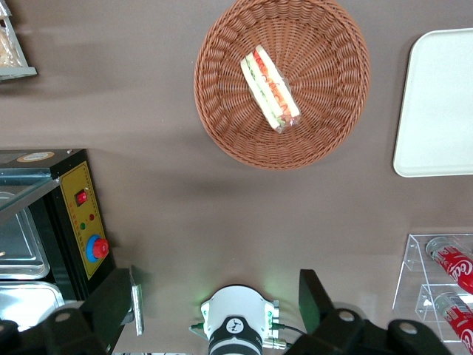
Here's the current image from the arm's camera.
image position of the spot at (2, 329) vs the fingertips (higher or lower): lower
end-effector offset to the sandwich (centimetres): 6.4 right, then 14.6 up, then 30.9 forward
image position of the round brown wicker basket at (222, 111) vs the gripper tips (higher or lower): higher
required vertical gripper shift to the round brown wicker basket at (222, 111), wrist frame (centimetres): 11.9 up
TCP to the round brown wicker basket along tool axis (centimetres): 39.7
